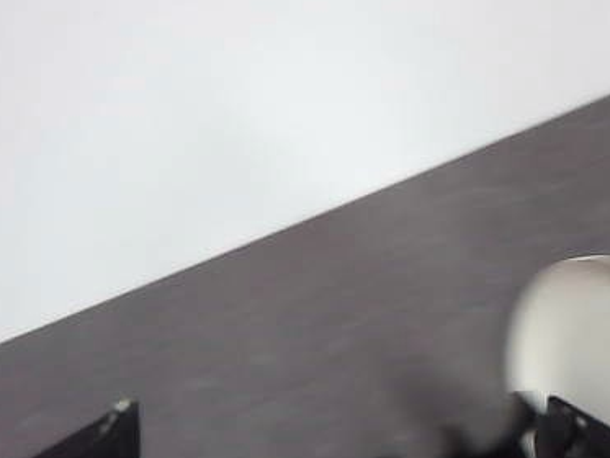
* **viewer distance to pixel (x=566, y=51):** 91.9 cm
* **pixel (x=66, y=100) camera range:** 79.3 cm
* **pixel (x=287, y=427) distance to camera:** 70.3 cm
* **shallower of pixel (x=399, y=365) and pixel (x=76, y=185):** pixel (x=399, y=365)
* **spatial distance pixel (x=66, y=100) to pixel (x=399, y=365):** 43.8 cm
